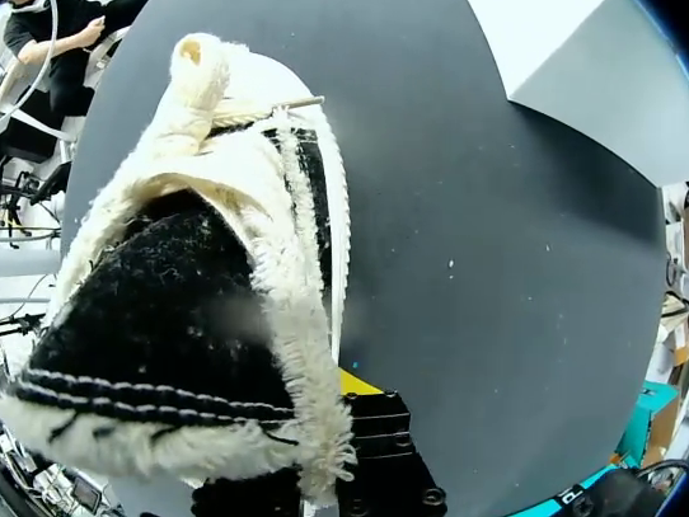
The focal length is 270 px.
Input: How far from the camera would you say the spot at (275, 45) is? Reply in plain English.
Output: The spot at (275, 45) sits about 14.1 cm away.
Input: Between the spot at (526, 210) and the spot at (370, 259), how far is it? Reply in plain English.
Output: approx 10.9 cm
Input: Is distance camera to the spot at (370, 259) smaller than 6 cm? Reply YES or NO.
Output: NO.
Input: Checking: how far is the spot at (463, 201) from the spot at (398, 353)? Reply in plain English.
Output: Roughly 9.4 cm in a straight line.
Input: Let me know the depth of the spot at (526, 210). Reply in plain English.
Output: Close to 14.2 cm.
